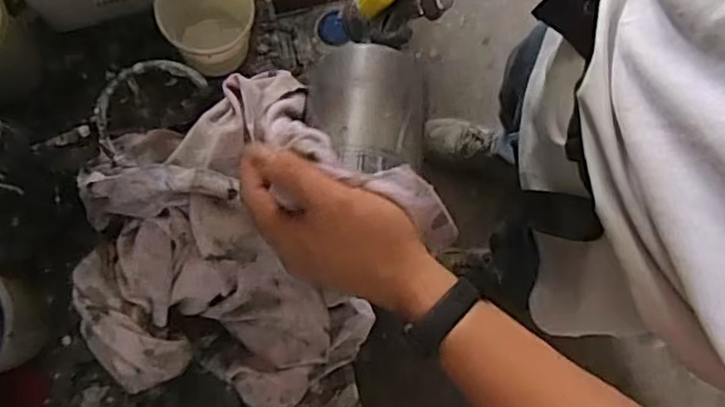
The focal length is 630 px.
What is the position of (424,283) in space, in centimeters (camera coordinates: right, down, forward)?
(3.6, 4.6, 36.9)

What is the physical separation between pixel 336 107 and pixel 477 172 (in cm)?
90.4

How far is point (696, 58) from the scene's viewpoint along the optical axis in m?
0.304

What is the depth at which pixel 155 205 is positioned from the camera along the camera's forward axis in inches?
18.36

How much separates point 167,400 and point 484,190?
83.1 cm

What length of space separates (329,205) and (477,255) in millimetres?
922

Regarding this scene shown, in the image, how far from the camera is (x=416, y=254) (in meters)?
0.370

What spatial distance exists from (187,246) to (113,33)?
1.048 feet

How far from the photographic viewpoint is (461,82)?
4.536 ft

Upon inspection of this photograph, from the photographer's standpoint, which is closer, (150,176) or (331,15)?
(150,176)

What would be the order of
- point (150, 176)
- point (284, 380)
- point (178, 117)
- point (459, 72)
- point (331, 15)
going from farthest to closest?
point (459, 72) → point (331, 15) → point (178, 117) → point (284, 380) → point (150, 176)

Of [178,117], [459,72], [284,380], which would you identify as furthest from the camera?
[459,72]

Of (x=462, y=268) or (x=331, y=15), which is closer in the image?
(x=331, y=15)

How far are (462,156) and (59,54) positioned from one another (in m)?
0.811

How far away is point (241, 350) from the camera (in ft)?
1.999

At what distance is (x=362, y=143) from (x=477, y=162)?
90.7 centimetres

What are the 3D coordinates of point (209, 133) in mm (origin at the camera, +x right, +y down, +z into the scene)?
(-114, -52, 466)

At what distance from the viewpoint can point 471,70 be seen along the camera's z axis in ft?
4.533

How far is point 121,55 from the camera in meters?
0.687

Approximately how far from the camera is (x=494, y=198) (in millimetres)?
1301

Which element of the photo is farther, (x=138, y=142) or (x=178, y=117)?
(x=178, y=117)

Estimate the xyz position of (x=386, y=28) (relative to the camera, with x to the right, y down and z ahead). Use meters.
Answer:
(0.018, -0.132, 0.472)

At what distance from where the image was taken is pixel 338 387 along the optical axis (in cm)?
63.3
